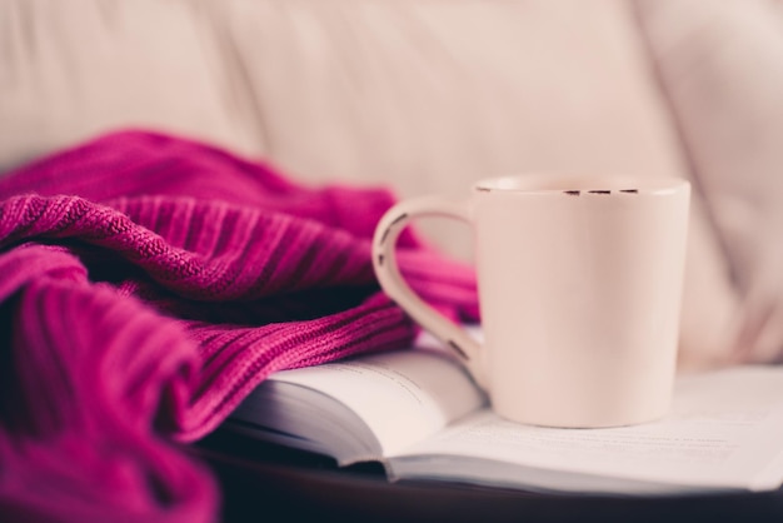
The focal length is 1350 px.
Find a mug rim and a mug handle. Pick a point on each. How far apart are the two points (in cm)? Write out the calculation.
Mug rim: at (580, 184), depth ~ 56.8 cm
Mug handle: at (405, 292), depth ~ 55.9 cm
Offset in the image plane ~ 8.6 cm
Depth offset = 56.8 - 55.9 = 0.9 cm
Total distance = sqrt(offset in the image plane**2 + depth offset**2) = sqrt(8.6**2 + 0.9**2) = 8.6 cm
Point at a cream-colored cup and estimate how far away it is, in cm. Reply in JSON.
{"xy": [563, 293], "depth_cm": 50.8}
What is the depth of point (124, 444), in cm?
40.9
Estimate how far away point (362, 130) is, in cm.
71.9
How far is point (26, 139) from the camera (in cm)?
61.0
